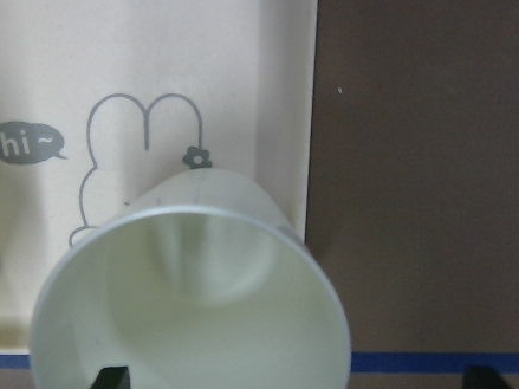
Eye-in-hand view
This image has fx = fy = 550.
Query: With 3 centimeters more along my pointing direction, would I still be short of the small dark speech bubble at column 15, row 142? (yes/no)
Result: Yes.
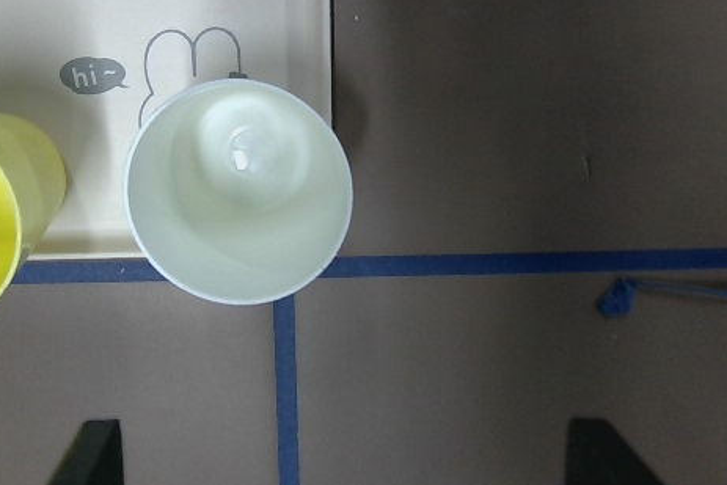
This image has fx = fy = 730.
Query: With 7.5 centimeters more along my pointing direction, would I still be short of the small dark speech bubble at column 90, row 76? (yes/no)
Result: Yes.
